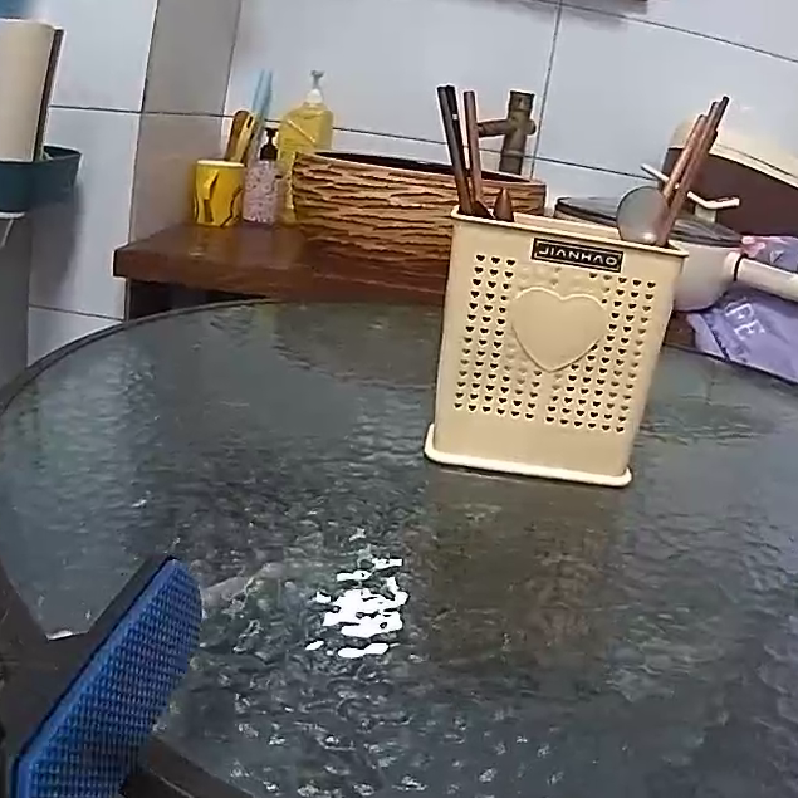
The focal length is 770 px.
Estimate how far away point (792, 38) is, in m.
1.41
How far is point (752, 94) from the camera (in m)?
1.43
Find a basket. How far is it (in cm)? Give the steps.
Pixel: (557, 312)
Edges: (536, 475), (570, 222)
Span in the image = sqrt((570 - 536)^2 + (475 - 222)^2) = 255 px
Physical span ≈ 16.2 cm
Depth = focal length * physical span / span in the image = 770 * 16.2 / 255 = 48.9 cm
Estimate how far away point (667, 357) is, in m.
0.85
